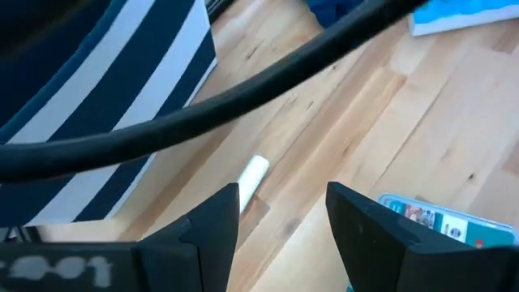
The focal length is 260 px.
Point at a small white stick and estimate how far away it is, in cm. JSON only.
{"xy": [253, 175], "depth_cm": 36.5}
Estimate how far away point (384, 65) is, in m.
0.39
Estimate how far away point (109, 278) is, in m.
0.04
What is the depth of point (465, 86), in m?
0.34
